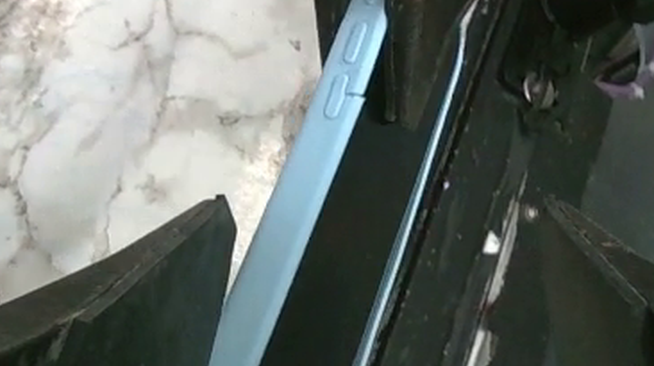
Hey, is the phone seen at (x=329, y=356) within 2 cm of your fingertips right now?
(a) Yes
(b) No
(b)
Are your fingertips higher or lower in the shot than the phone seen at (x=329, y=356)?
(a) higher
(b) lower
(a)
